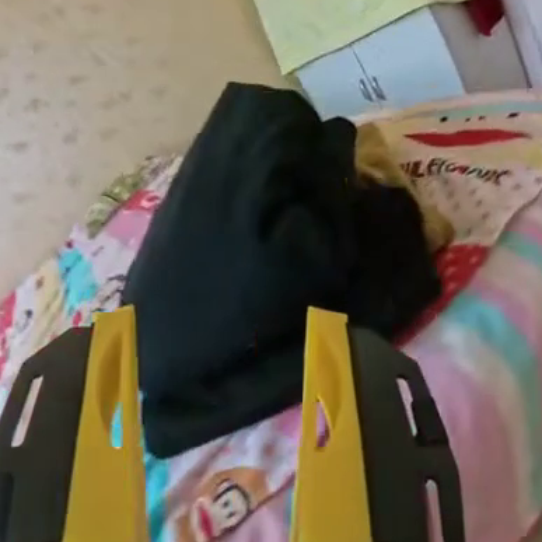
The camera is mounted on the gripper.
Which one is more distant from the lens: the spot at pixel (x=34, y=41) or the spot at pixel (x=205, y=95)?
The spot at pixel (x=205, y=95).
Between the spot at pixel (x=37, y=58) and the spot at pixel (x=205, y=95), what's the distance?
0.88 m.
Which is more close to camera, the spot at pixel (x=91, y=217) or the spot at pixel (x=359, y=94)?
The spot at pixel (x=91, y=217).
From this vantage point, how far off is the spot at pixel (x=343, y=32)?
1.72 m.
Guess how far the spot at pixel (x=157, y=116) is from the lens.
1.89 m.
